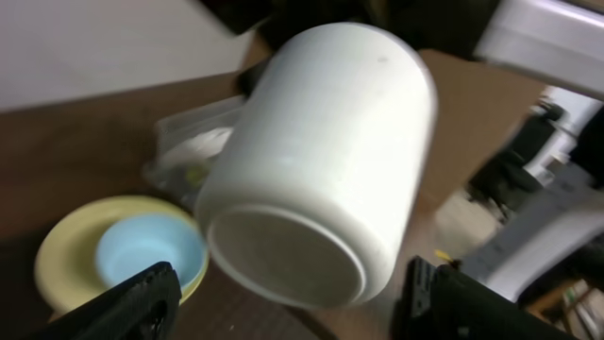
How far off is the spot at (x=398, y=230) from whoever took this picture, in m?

About 0.081 metres.

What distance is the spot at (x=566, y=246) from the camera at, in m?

About 0.354 metres.

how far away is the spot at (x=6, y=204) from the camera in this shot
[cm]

About 38.6 centimetres.

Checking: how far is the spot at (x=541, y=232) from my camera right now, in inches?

About 13.6 inches.

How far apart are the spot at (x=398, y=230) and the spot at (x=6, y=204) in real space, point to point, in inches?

About 20.0 inches.

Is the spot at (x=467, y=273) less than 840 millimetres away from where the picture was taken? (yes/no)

Yes.

